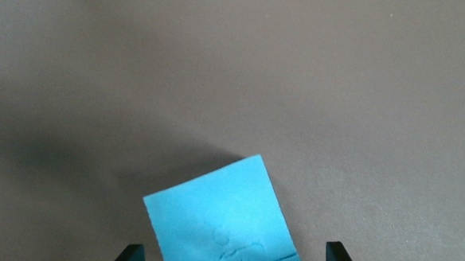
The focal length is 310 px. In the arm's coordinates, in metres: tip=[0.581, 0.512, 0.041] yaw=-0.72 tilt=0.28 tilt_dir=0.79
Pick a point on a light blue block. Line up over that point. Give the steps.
Light blue block: pixel (220, 225)
Going straight down, the gripper lands at: (236, 246)
Error right in the image ≈ -0.007 m
Error up in the image ≈ 0.014 m
Image right, in the arm's axes = (cos(yaw), sin(yaw)) = (cos(-0.72), sin(-0.72)) = (0.752, -0.659)
Image up, in the arm's axes = (-sin(yaw), cos(yaw)) = (0.659, 0.752)
Move = error right × image right + error up × image up = -0.007 × (0.752, -0.659) + 0.014 × (0.659, 0.752) = (0.004, 0.015) m
Goal = tip + move = (0.581, 0.512) + (0.004, 0.015) = (0.585, 0.527) m
Length of the move = √(0.004² + 0.015²) = 0.016 m
Already lined up (within 0.02 m)? 0.016 < 0.02, so yes
